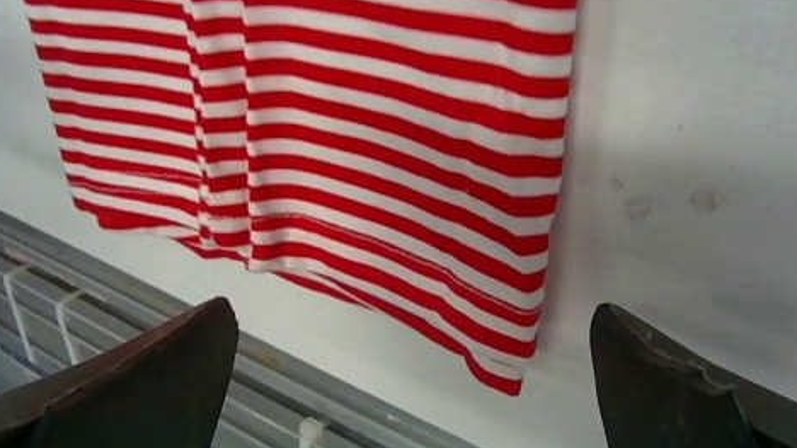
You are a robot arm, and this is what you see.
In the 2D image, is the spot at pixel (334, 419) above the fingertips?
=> no
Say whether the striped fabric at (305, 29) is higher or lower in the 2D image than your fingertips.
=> higher
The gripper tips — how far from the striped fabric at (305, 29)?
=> 3 in
